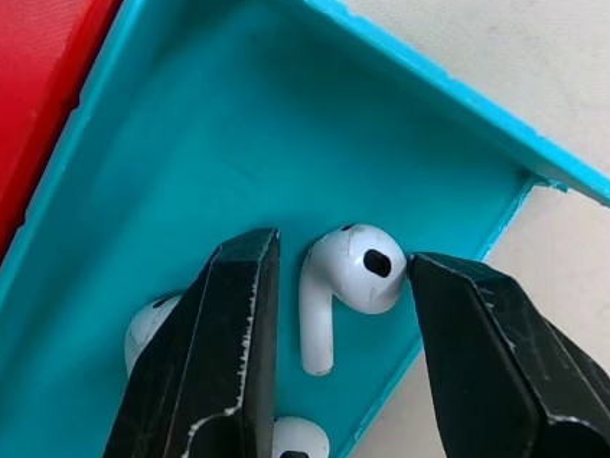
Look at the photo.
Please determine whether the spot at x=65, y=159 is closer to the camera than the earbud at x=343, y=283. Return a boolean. true
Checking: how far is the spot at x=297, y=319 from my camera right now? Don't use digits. four inches
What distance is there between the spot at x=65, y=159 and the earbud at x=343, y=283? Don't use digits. two inches
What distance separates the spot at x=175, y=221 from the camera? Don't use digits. four inches
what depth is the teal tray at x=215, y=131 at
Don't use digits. four inches
